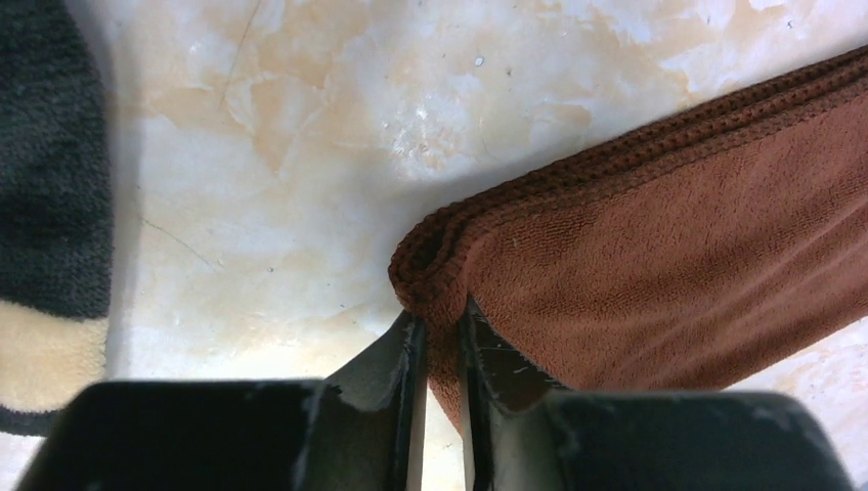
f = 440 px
[request] Which side would I find the towel at [661, 261] on relative to my fingers, left or right?
[reply] My answer: right.
[request] Given the gripper's current pointing direction, how far ahead of the fingertips is the towel at [661, 261]?
[reply] Roughly 0.9 in ahead of the tips.
